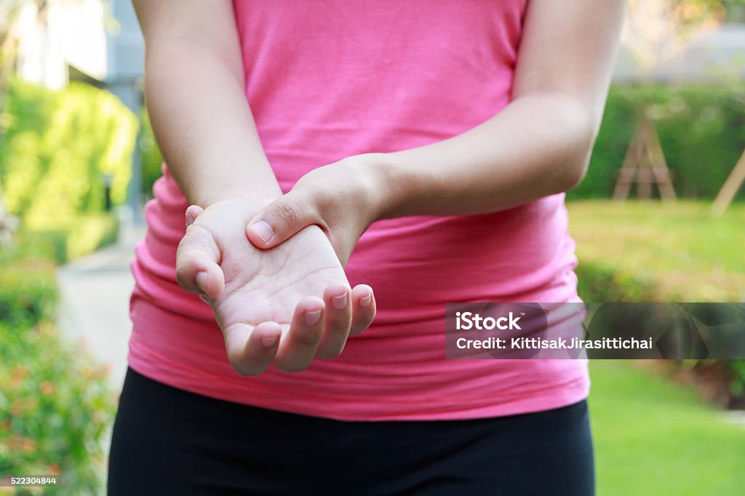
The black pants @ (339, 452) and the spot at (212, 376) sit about 109 millimetres from each other.
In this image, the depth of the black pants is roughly 923 millimetres.
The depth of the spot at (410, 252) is 940 millimetres.
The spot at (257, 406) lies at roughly 930 millimetres from the camera.
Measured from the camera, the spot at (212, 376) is 938 millimetres away.
